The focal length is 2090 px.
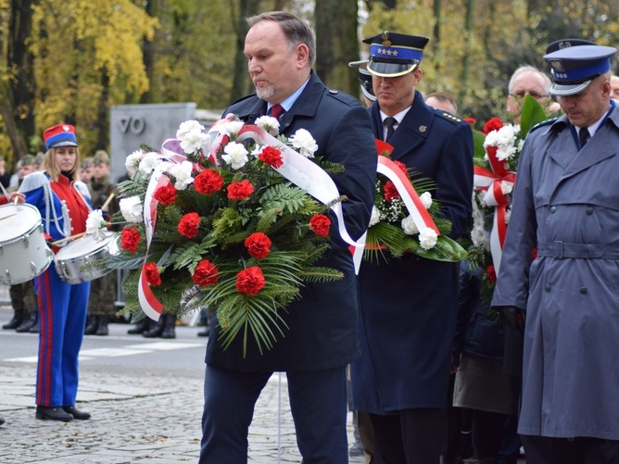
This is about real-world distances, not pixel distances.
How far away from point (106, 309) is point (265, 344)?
22271 mm

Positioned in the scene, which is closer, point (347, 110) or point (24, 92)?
point (347, 110)

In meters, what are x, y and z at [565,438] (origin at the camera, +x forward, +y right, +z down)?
(9.56, 1.17, 0.94)

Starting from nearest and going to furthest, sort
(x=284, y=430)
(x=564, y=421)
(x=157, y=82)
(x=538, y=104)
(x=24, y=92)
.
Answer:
(x=564, y=421)
(x=538, y=104)
(x=284, y=430)
(x=24, y=92)
(x=157, y=82)

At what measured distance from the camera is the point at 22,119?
47442 mm

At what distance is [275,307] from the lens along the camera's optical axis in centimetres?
748

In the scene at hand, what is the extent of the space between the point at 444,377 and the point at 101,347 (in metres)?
16.6

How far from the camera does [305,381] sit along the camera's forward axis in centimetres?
806

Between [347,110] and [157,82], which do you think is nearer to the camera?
[347,110]

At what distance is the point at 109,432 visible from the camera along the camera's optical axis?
14436 millimetres

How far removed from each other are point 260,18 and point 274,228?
116cm

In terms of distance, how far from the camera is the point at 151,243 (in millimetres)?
7822

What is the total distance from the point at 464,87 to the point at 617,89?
38.3 metres

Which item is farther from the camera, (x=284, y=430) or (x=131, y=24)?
(x=131, y=24)

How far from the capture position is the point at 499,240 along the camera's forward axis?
11.5 meters

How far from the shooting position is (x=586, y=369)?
929cm

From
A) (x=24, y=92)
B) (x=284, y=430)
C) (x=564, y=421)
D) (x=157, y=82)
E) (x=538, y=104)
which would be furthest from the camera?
(x=157, y=82)

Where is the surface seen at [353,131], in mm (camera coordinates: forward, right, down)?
(8163, 172, -394)

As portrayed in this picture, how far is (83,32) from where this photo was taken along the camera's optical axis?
48.0m

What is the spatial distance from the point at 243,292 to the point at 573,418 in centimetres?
248

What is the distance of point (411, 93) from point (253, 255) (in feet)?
12.6

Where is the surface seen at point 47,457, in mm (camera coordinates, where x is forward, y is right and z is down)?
(12395, -1552, 1335)

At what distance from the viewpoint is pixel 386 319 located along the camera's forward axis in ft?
34.9
